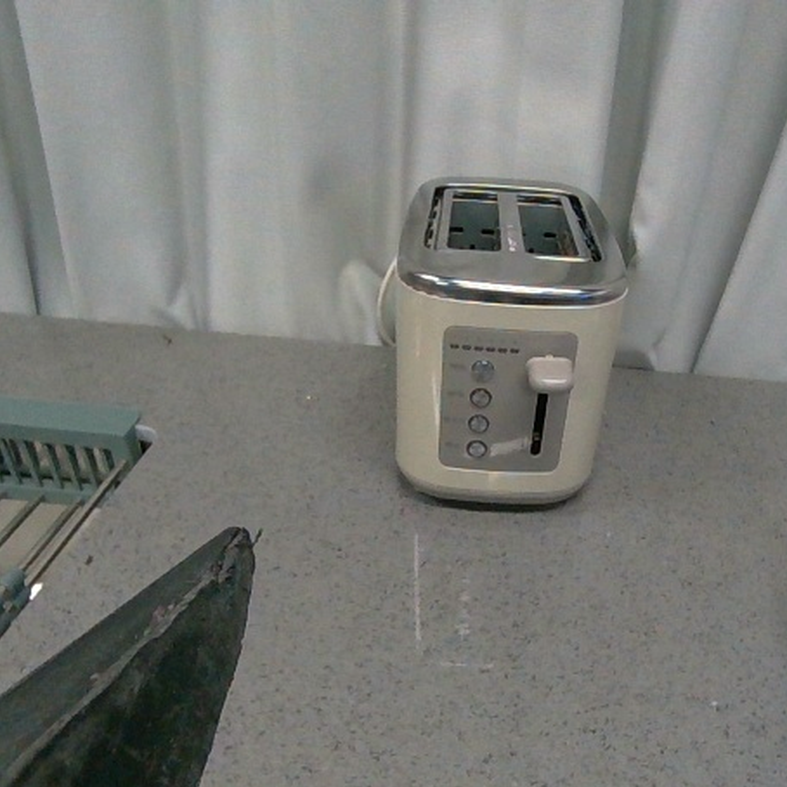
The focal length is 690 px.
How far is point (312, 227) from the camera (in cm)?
66.6
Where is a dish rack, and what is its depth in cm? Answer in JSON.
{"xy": [13, 472], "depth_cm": 61.4}
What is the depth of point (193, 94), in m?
0.63
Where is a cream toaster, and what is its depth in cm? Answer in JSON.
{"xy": [510, 285], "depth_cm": 42.1}
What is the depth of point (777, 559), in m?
0.50
